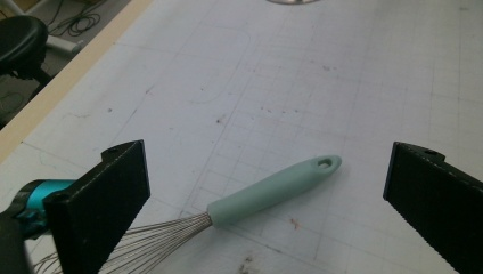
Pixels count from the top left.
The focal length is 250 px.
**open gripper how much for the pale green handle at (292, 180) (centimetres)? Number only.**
2.4

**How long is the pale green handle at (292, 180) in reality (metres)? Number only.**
0.125

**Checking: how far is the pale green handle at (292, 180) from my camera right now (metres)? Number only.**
0.214

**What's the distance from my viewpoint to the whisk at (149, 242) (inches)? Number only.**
9.0

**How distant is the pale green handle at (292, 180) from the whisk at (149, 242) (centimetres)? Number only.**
14.3

